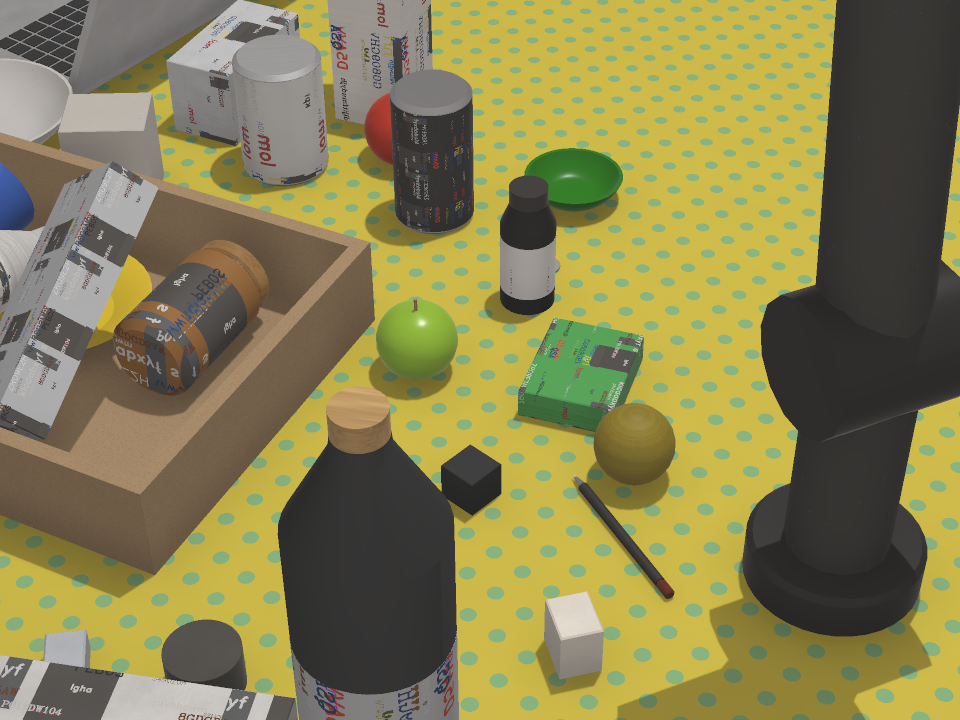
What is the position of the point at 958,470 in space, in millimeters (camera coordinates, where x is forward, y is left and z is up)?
(1240, -336, -78)

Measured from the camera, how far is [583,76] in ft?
5.408

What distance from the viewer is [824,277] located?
1.001 meters

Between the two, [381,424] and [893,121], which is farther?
[893,121]

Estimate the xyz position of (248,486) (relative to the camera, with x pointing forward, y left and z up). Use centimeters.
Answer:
(123.3, 16.2, -8.8)

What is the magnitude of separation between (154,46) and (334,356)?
19.63 inches

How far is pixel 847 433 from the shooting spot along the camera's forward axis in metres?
1.043

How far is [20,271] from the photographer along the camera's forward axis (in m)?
1.309

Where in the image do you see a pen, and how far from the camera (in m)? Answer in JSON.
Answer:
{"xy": [625, 539], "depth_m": 1.181}

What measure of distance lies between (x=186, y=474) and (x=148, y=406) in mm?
140

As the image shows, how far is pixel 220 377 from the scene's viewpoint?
1318 mm

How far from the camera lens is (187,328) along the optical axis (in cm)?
126.9

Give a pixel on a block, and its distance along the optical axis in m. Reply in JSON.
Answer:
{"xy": [471, 479], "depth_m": 1.194}

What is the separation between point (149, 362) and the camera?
127.8 cm

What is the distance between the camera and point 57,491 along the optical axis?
1.162 meters

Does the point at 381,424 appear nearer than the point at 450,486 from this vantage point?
Yes

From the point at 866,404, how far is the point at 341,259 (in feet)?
1.503

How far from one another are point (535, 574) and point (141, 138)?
0.523 m
